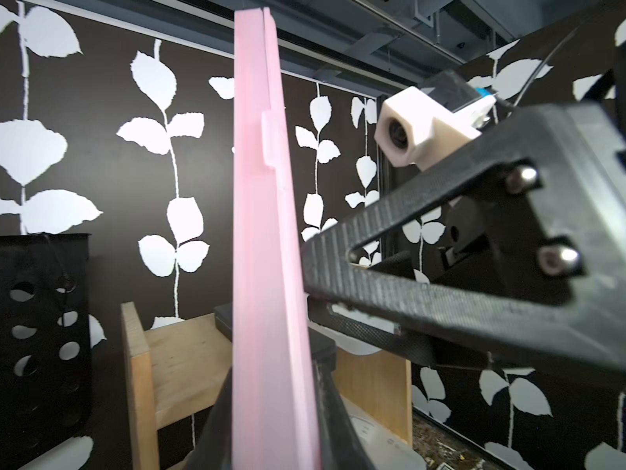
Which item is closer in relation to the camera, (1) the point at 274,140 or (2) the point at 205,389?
(1) the point at 274,140

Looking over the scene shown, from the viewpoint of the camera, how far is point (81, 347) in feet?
1.119

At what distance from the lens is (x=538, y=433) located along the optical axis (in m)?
0.700

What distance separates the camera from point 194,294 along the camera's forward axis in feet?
1.823

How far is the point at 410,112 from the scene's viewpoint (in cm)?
15.2

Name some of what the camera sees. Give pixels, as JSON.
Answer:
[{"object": "case", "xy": [262, 244]}]

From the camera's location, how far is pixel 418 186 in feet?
0.278

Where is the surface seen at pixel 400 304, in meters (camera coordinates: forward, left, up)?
(0.076, -0.023, -0.018)

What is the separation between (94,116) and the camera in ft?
1.413

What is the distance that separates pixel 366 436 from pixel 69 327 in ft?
1.561

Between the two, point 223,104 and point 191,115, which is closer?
point 191,115

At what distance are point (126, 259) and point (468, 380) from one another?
3.044ft

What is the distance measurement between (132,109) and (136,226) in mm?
213

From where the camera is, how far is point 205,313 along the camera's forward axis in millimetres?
573

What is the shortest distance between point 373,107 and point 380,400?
2.664ft

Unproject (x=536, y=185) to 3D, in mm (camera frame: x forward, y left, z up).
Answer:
(77, -59, 13)

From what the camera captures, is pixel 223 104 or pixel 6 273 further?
pixel 223 104

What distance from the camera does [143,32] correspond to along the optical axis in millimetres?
476
